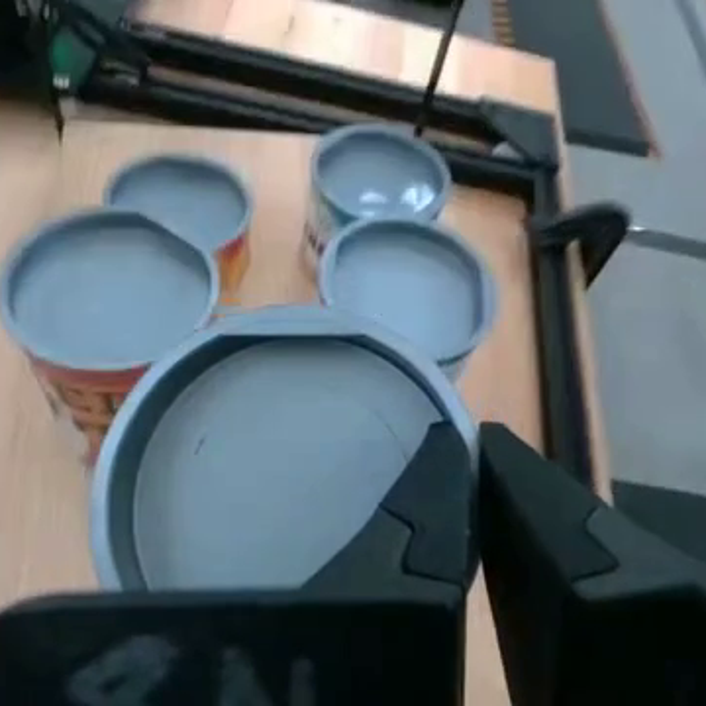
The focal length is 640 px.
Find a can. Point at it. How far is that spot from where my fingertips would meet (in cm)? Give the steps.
Where the fingertips would meet: at (472, 459), depth ≈ 10.9 cm
Can: at (106, 285), depth ≈ 20.3 cm
Ahead = object depth − fingertip depth = 20.3 − 10.9 = 9.4 cm
Right of the fingertips ≈ -10.8 cm
Down from the fingertips ≈ -4.0 cm
Total distance = √(ahead² + right² + down²) = √(9.4² + (-10.8)² + (-4.0)²) = 14.9 cm
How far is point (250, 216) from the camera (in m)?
0.29
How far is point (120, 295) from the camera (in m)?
0.20
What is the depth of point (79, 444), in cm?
23.3
